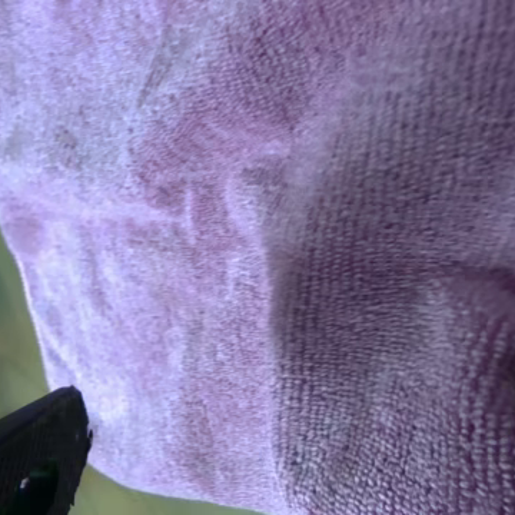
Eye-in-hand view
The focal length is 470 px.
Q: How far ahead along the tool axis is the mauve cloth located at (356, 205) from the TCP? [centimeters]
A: 0.9 cm
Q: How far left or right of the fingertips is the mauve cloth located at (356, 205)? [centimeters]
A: Right: 1.0 cm
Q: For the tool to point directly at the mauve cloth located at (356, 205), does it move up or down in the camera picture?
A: Up
